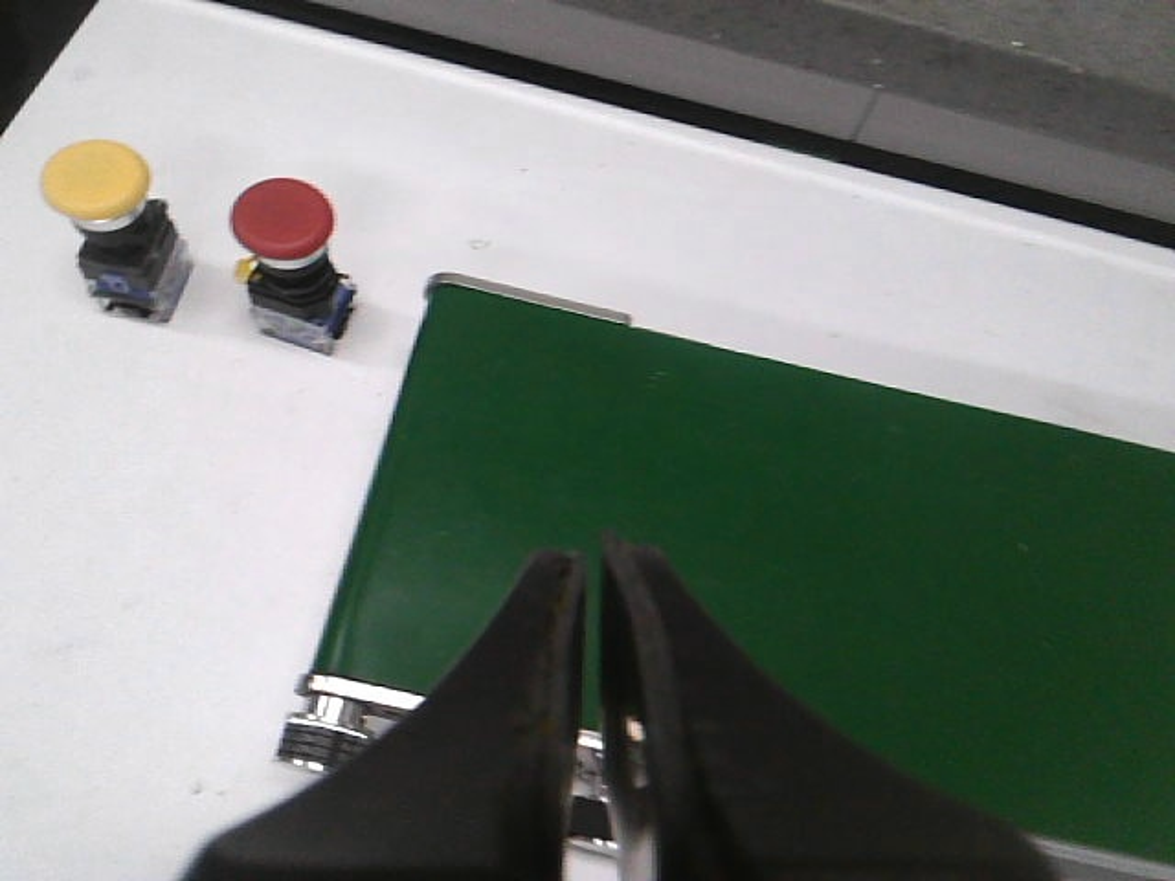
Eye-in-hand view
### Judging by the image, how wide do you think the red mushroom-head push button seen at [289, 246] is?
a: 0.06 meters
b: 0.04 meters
b

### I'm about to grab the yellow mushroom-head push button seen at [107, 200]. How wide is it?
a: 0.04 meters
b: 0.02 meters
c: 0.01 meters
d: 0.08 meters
a

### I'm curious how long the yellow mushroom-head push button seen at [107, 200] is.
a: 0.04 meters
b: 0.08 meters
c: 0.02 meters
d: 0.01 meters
b

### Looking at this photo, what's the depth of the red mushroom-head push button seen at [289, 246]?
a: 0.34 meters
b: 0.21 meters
a

